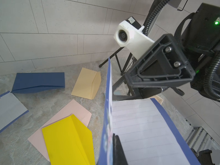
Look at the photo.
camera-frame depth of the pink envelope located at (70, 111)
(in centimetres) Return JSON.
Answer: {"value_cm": 43.8}
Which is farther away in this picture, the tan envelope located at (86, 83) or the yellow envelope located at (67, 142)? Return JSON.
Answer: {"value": "tan envelope"}
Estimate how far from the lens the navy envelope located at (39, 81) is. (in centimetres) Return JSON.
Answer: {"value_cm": 47.5}
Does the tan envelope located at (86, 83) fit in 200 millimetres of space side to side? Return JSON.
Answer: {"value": true}
